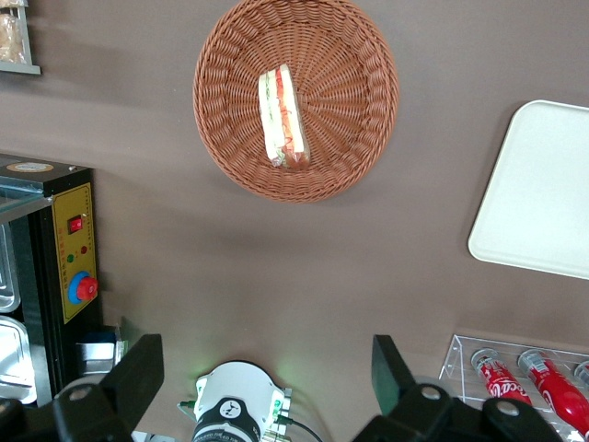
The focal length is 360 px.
I wonder if the sandwich at (283, 114) is further away from the camera than the spot at (145, 178). Answer yes or no.
Answer: no
depth from camera for the basket at (354, 83)
Answer: 53.1 centimeters.
How far back from the spot at (268, 99) is the spot at (339, 156) along the optical axis?
Answer: About 8.3 centimeters further away.
What distance is there between the tray at (543, 193) and the basket at (354, 83)?
Answer: I get 35.4 centimeters.
Camera distance of the tray at (543, 193)?
Answer: Depth: 57.4 centimeters.
Depth estimate for the spot at (526, 222), please.
Answer: 59.1 centimeters from the camera.
Find the distance between the spot at (42, 69) and the camera.
Answer: Close to 57.2 centimeters.
Need depth of the spot at (369, 190) from the camera.
Answer: About 59.6 centimeters from the camera.
